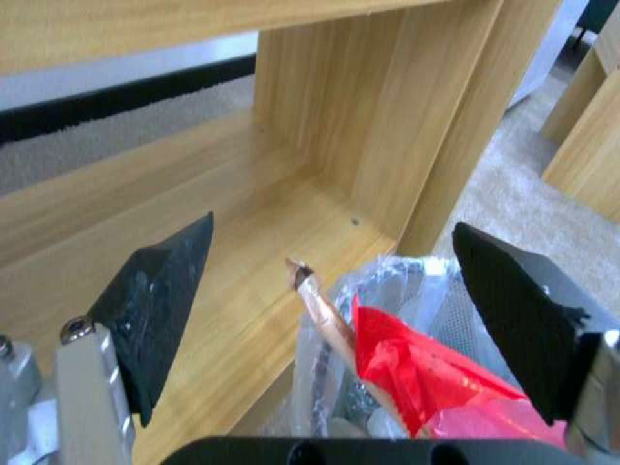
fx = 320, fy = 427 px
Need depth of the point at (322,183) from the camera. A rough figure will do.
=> 60cm
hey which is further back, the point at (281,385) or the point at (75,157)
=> the point at (75,157)
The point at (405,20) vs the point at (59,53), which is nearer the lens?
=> the point at (59,53)
